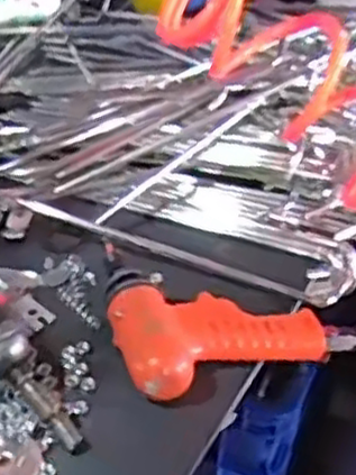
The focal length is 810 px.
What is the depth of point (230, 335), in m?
0.563
